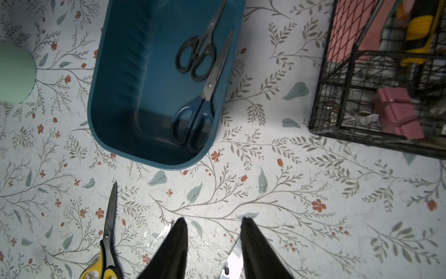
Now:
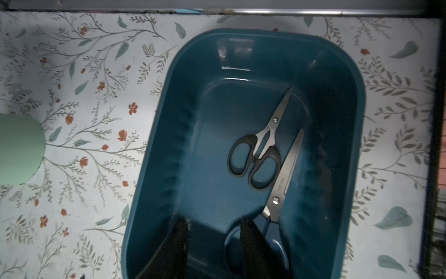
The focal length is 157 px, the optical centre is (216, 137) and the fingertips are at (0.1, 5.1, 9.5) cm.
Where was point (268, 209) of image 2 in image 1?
[204, 92]
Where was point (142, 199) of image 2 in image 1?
[99, 84]
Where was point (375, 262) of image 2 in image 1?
[280, 124]
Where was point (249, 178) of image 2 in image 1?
[192, 73]
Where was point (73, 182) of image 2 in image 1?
[60, 96]
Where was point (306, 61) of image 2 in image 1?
out of view
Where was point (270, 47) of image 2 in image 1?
out of view
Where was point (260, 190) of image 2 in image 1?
[199, 80]
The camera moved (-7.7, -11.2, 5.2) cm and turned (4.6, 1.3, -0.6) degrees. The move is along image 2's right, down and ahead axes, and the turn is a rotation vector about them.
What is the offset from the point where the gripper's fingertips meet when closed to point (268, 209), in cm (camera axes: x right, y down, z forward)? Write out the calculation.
Same point in image 1: (204, 92)
Lens distortion: small, but non-square pixels can throw off triangulation
Estimated depth ≈ 17.2 cm
Right of the camera ≈ 5.7 cm
Down from the camera ≈ 7.4 cm
From the fingertips = (right, down, depth) - fingertips = (5.7, 7.4, 17.2) - (0.1, 5.1, 9.5) = (5.6, 2.3, 7.7) cm
Between the fingers? no
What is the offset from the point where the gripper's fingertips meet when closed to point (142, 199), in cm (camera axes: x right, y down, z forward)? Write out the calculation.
Same point in image 1: (99, 84)
Lens distortion: small, but non-square pixels can throw off triangulation
Estimated depth ≈ 14.2 cm
Right of the camera ≈ -6.7 cm
Down from the camera ≈ 5.3 cm
From the fingertips = (right, down, depth) - fingertips = (-6.7, 5.3, 14.2) - (0.1, 5.1, 9.5) = (-6.8, 0.2, 4.7) cm
Between the fingers? no
